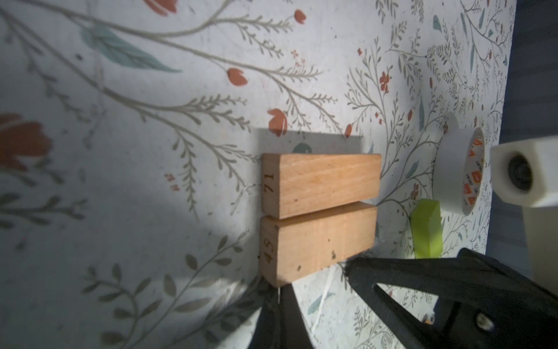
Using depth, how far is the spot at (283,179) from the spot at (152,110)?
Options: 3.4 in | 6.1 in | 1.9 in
1.9 in
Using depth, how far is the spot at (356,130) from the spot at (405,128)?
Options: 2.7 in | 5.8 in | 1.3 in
2.7 in
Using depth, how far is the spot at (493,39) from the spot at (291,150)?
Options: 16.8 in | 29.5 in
16.8 in
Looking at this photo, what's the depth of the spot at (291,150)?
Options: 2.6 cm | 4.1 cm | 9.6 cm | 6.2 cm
9.6 cm
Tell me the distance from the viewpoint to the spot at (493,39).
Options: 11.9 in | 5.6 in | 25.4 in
11.9 in
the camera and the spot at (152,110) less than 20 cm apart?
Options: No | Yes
Yes
